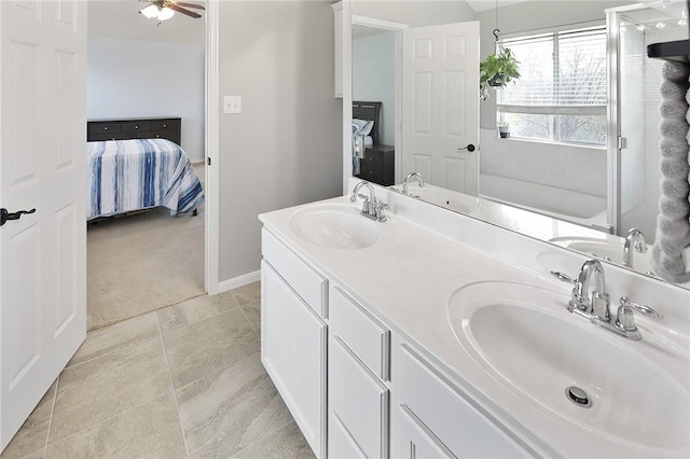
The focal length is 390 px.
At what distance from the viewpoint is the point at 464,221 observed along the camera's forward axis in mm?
1417

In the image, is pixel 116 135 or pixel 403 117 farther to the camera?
pixel 116 135

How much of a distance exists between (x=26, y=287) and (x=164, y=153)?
3.03m

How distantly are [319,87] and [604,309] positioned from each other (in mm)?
2562

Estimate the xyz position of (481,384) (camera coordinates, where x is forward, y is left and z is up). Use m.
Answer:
(0.69, -0.24, -0.27)

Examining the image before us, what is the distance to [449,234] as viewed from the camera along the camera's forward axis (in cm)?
148

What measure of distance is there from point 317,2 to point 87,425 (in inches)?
114

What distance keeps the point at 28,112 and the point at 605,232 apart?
2040 mm

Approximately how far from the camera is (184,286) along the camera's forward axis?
9.36 ft

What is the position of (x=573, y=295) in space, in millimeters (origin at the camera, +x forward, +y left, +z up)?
(938, -546, -159)

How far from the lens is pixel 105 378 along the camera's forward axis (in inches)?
73.9

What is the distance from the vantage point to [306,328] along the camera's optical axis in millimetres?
1354

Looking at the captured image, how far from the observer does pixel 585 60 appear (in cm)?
101

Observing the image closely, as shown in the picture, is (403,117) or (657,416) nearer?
(657,416)

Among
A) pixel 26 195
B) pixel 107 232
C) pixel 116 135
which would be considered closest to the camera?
pixel 26 195

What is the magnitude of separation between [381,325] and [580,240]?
0.60 metres

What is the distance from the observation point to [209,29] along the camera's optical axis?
2412 millimetres

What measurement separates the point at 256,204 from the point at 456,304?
2098mm

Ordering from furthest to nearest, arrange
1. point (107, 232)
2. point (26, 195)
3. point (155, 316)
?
point (107, 232) → point (155, 316) → point (26, 195)

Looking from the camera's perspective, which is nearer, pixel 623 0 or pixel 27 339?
pixel 623 0

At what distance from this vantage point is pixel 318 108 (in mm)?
2998

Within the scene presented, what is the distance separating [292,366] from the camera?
4.95 ft

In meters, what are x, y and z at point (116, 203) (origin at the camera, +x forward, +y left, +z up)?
(4.04, 2.35, 0.27)
